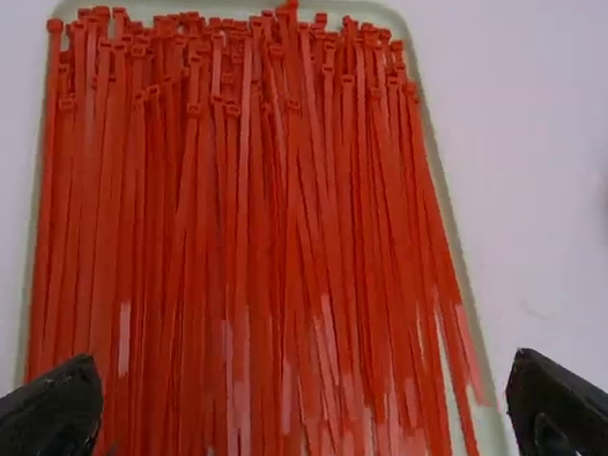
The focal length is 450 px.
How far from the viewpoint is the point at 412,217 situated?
30.1 centimetres

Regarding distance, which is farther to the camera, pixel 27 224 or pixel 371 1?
pixel 371 1

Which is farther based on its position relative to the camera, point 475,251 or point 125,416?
point 475,251

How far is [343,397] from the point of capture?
255mm

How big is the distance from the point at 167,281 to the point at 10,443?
195mm

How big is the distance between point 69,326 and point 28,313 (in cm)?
2.4

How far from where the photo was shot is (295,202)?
28.4 cm

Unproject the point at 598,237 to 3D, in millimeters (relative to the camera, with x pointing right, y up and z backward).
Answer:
(218, -7, -332)

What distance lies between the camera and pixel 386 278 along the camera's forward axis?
11.12 inches

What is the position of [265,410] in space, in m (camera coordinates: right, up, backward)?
(-0.021, -0.098, -0.246)

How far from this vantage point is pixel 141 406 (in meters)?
0.236

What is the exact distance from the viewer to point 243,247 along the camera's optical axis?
271mm

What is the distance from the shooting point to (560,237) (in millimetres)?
326

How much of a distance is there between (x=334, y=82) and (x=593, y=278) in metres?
0.232

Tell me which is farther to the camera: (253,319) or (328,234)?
(328,234)

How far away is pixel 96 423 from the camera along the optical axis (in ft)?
0.314

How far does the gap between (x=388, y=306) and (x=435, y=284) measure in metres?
0.037

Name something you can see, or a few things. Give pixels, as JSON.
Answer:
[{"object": "red cable ties", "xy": [260, 243]}]
